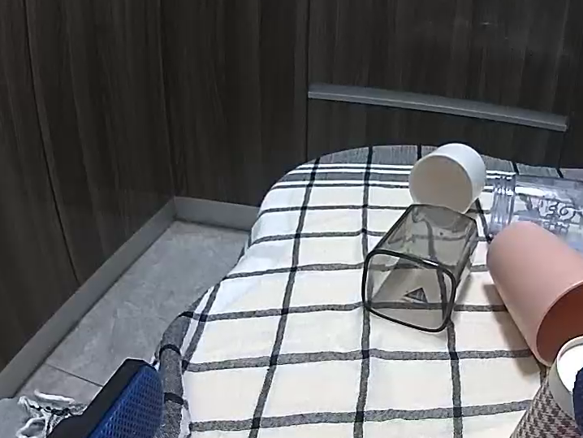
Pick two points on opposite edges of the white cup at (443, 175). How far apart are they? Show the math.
Actual size ≈ 7.5 cm
Opposite edges: (411, 168), (484, 184)
Size in pixels = √((484 - 411)² + (184 - 168)²) = 75 px
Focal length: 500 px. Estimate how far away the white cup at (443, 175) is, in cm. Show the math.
Distance = focal length × actual size / size in pixels = 500 × 7.5 / 75 = 50.0 cm
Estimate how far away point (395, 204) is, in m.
0.528
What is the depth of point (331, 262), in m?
0.428
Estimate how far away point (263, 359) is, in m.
0.322
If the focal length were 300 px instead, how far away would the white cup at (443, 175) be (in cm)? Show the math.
Distance = focal length × actual size / size in pixels = 300 × 7.5 / 75 = 30.0 cm
